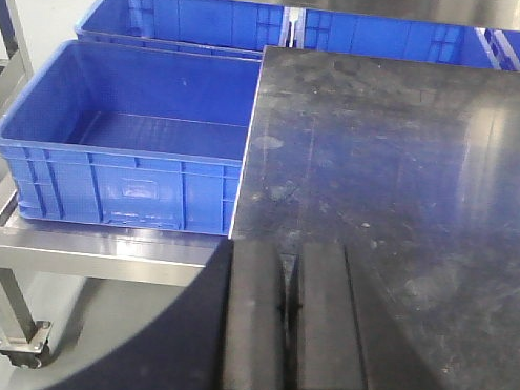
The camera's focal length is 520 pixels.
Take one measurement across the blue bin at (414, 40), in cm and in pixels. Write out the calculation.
Physical size ~ 38.2 cm
Opposite edges: (299, 28), (482, 48)
Size in pixels = sqrt((482 - 299)**2 + (48 - 28)**2) = 184 px
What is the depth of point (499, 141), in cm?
45.8
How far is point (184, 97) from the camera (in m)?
1.11
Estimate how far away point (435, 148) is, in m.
0.44
